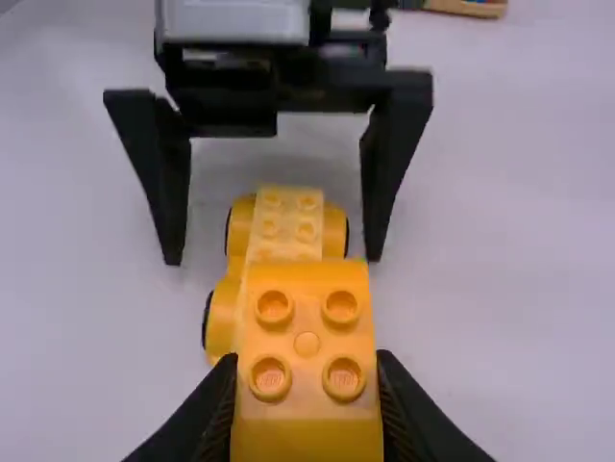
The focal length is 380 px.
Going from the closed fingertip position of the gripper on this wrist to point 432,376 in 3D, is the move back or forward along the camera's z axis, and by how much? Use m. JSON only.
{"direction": "forward", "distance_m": 0.078}

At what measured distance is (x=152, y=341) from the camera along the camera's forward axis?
171mm

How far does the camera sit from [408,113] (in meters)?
0.162

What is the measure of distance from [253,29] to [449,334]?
0.520 ft

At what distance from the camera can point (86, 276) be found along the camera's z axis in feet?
0.615

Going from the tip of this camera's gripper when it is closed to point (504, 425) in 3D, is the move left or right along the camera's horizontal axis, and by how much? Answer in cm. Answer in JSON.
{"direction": "right", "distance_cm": 8.5}

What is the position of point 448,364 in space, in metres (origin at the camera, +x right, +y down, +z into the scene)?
(0.066, 0.061, 0.177)

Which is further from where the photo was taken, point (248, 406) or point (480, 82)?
point (480, 82)

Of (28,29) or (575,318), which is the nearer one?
(575,318)

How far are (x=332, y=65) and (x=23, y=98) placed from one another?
9.41 inches

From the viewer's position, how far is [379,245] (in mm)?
185

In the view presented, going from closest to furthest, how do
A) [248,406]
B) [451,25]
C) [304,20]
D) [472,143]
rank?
[248,406] → [304,20] → [472,143] → [451,25]

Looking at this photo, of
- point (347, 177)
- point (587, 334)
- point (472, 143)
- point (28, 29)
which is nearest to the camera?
point (587, 334)

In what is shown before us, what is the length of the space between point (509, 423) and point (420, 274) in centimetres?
7.9

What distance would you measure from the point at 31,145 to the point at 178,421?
0.251 metres

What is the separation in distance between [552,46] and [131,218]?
0.440 meters

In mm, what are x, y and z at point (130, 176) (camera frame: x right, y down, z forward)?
(-110, -36, 230)

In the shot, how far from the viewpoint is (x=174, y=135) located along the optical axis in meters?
0.180

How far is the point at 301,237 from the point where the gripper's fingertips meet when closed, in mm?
77

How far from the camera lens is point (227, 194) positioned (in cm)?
22.8

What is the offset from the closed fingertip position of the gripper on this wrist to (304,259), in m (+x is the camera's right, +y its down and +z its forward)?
(-0.003, -0.025, 0.063)

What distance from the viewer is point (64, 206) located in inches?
8.36

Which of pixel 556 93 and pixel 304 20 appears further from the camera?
pixel 556 93

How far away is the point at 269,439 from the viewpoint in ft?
0.255

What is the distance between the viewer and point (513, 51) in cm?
37.5

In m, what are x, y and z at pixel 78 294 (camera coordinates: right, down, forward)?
(-0.112, 0.028, 0.181)

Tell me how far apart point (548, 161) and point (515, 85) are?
10.2cm
